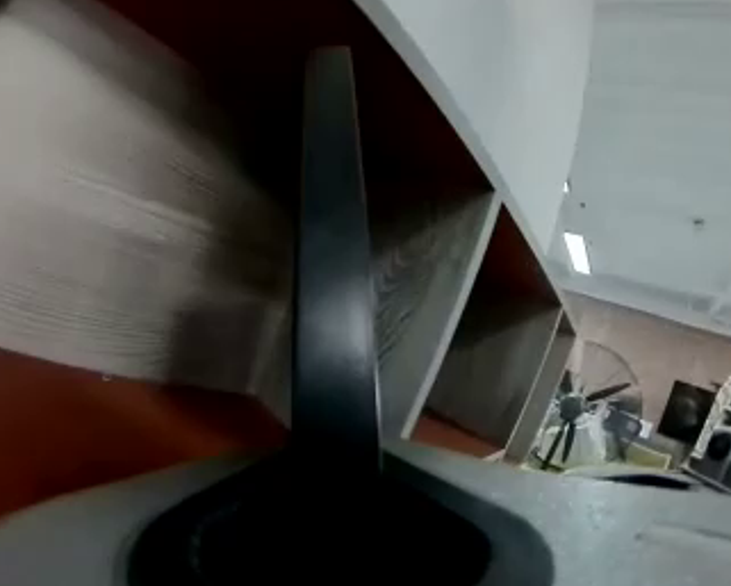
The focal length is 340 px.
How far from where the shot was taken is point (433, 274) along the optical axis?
210 mm

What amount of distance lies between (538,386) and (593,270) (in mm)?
5224

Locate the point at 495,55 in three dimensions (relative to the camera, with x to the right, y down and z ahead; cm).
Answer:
(19.5, -33.7, 42.1)

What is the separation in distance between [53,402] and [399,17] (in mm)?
410

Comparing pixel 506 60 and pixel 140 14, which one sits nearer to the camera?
pixel 140 14

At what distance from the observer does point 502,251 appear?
1.047ft

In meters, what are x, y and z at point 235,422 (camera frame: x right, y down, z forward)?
(-0.086, 0.089, 0.216)

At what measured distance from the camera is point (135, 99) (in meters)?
0.153

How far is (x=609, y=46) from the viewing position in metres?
1.474

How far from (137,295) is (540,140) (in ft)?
2.372

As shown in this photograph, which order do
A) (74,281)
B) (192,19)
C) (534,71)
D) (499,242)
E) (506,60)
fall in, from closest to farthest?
1. (192,19)
2. (74,281)
3. (499,242)
4. (506,60)
5. (534,71)

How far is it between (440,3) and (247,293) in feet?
1.244

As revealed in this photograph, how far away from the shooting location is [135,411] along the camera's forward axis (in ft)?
0.547

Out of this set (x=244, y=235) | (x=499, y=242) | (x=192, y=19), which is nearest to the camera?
(x=192, y=19)

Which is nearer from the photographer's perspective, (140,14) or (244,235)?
(140,14)

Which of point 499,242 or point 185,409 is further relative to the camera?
point 499,242

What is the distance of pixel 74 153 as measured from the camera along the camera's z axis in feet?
0.458

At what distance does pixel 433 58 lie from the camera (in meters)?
0.330

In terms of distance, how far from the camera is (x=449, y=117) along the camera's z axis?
147mm

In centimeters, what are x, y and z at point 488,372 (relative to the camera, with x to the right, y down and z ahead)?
(17.2, 11.2, 46.9)

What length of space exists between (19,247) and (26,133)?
2.43 inches

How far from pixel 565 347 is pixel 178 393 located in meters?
0.672

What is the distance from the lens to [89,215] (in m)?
0.155
